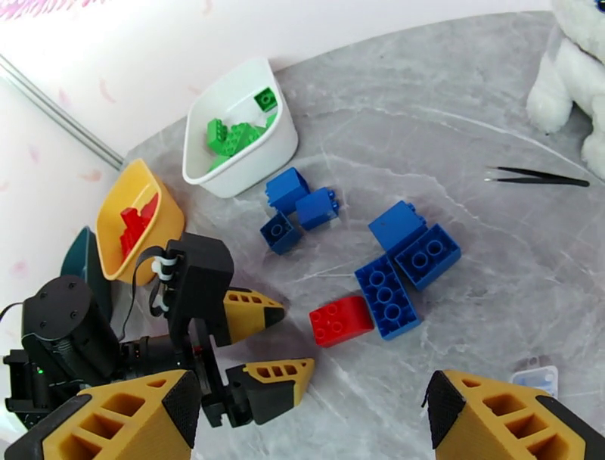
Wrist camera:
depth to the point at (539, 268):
8.3 inches
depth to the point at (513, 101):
11.1 inches
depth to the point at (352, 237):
12.3 inches
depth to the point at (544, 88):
8.7 inches
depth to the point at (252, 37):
18.7 inches
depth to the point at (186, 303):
7.3 inches
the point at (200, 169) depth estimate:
17.2 inches
